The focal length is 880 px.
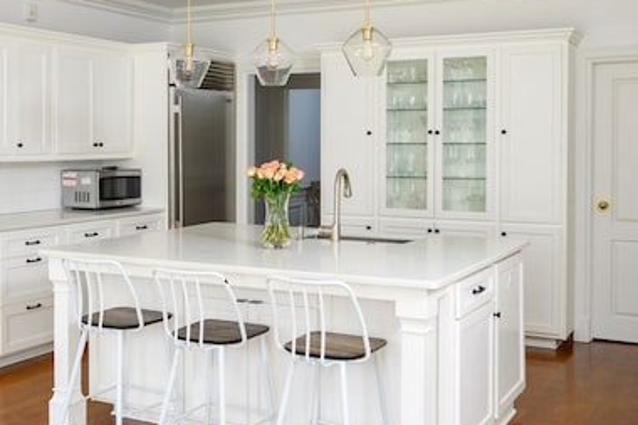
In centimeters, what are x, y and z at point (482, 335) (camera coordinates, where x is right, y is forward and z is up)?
(68, 380, -51)

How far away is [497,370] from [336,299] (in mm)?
878

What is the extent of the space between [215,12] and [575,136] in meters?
3.08

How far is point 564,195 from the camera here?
5.78m

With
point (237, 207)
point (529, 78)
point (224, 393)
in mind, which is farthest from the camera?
point (237, 207)

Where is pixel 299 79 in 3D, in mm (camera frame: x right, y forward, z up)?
(-171, 7741, 1173)

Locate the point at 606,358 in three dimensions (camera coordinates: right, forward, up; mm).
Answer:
(1797, 5738, -909)

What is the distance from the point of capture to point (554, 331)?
19.2 feet

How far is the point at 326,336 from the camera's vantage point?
139 inches

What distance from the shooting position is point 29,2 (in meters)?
5.97

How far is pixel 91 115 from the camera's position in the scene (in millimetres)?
6147

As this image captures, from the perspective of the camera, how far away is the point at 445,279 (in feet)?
10.6

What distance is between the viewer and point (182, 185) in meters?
6.66

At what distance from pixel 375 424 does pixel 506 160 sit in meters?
2.75

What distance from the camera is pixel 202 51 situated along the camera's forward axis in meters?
6.55

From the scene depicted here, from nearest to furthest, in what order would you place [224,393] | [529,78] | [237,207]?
[224,393], [529,78], [237,207]

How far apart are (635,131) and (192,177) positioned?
10.5 ft

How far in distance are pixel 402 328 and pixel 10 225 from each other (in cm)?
285

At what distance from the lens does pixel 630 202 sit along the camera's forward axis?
613 cm

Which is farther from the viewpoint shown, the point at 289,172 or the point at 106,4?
the point at 106,4

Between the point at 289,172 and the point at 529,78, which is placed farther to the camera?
the point at 529,78

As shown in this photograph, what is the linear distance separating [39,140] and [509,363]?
10.9 ft

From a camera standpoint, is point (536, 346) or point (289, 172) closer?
point (289, 172)
